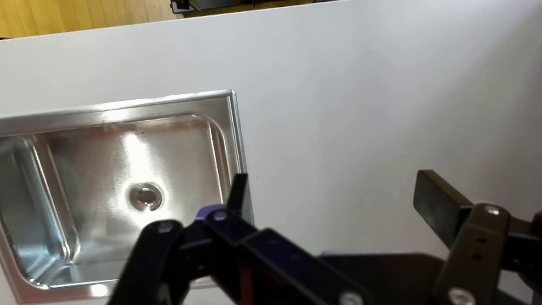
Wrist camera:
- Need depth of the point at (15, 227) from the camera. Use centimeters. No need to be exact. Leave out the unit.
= 58
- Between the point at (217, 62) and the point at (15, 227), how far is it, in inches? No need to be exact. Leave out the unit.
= 20
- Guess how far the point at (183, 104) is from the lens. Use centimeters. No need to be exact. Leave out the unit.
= 50
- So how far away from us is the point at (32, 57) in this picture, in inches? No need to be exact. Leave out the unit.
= 19
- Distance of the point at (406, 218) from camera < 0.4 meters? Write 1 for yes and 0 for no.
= 0
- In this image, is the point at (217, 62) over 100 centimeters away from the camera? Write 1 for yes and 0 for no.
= 0
